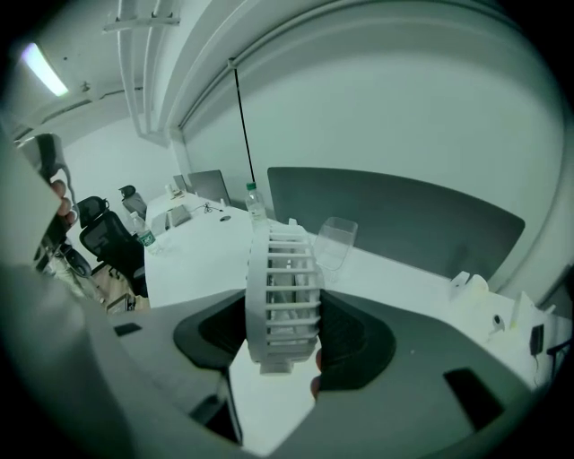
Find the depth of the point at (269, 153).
The camera depth at the point at (269, 153) is 0.797 metres.
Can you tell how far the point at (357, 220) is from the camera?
The point at (357, 220) has a depth from the camera of 0.364 metres.
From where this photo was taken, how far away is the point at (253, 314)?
The point at (253, 314) has a depth from the camera of 0.070 metres.
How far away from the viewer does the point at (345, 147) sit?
Seen from the camera, the point at (345, 147) lies at a depth of 0.505 metres.
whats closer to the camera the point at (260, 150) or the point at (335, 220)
Between the point at (260, 150) and the point at (335, 220), the lens is nearest to the point at (335, 220).
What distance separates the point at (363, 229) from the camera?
Along the camera's viewing axis, the point at (363, 229) is 0.362 metres out.
